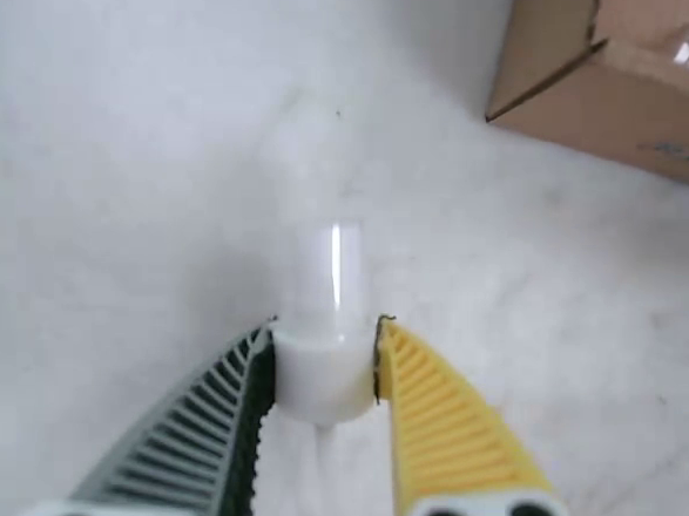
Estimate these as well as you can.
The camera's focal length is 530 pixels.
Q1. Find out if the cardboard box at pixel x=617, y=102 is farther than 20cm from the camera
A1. No.

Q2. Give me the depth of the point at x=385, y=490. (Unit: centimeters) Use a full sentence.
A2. The camera is separated from the point at x=385, y=490 by 15.3cm.

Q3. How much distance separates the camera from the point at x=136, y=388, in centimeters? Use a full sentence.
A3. The z-distance from the camera to the point at x=136, y=388 is 14.6cm.

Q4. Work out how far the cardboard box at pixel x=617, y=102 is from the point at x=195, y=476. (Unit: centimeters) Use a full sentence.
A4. distance from the cardboard box at pixel x=617, y=102 to the point at x=195, y=476 is roughly 11.1cm

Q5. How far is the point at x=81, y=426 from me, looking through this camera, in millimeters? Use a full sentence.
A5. The estimated depth of the point at x=81, y=426 from the camera is 144mm.

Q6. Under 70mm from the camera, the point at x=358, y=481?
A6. No.

